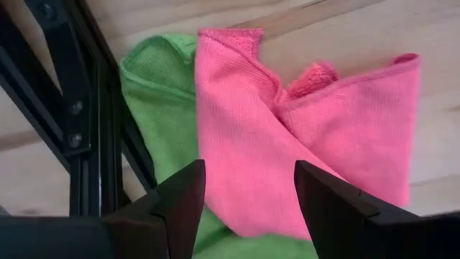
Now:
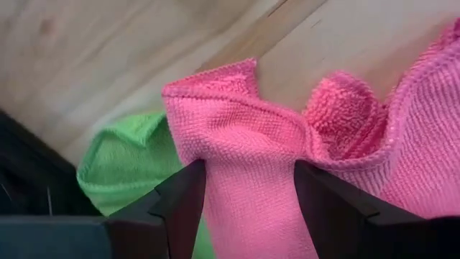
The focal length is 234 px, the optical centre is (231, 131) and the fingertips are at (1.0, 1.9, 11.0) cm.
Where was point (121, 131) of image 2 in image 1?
[174, 41]
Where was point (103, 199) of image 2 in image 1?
[136, 88]
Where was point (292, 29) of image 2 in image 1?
[313, 23]
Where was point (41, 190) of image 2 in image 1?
[94, 60]
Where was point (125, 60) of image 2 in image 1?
out of view
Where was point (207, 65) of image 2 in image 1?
[245, 24]
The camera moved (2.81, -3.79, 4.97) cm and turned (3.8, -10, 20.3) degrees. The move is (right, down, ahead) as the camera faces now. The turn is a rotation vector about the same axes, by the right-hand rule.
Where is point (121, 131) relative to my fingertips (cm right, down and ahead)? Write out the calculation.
Match in image 1: (174, 41)
Lens distortion: small
Corrected for the turn = (174, 41) rotated by (-3.8, 10, -20.3) degrees = (193, 78)
Disparity in x = 193 − 121 = 72 px
Pixels from centre = 193 − 231 = -38 px
Depth = (focal length × move right − pixels from centre × move ahead) ÷ disparity = (234 × 2.81 − (-38) × 4.97) ÷ 72 = (657.54 − (-188.86)) ÷ 72 = 846.4 ÷ 72 = 11.8 cm
Right of the camera = (x − centre x) × depth ÷ focal length = (121 − 231) × 11.8 ÷ 234 = -5.5 cm
Down from the camera = (y − centre y) × depth ÷ focal length = (131 − 131) × 11.8 ÷ 234 = 0.0 cm
Offset = (right, down, depth) − fingertips = (-5.5, 0.0, 11.8) − (1.0, 1.9, 11.0) = (-6.5, -1.9, 0.8) cm
Would closing now pinch that exact spot? no
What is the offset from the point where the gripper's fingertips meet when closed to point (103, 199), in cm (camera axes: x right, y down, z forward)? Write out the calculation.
Match in image 1: (136, 88)
Lens distortion: small
Corrected for the turn = (136, 88) rotated by (-3.8, 10, -20.3) degrees = (175, 132)
Disparity in x = 175 − 103 = 72 px
Pixels from centre = 175 − 231 = -56 px
Depth = (focal length × move right − pixels from centre × move ahead) ÷ disparity = (234 × 2.81 − (-56) × 4.97) ÷ 72 = (657.54 − (-278.32)) ÷ 72 = 935.86 ÷ 72 = 13.0 cm
Right of the camera = (x − centre x) × depth ÷ focal length = (103 − 231) × 13.0 ÷ 234 = -7.1 cm
Down from the camera = (y − centre y) × depth ÷ focal length = (199 − 131) × 13.0 ÷ 234 = 3.8 cm
Offset = (right, down, depth) − fingertips = (-7.1, 3.8, 13.0) − (1.0, 1.9, 11.0) = (-8.1, 1.9, 2.0) cm
Would closing now pinch that exact spot? no
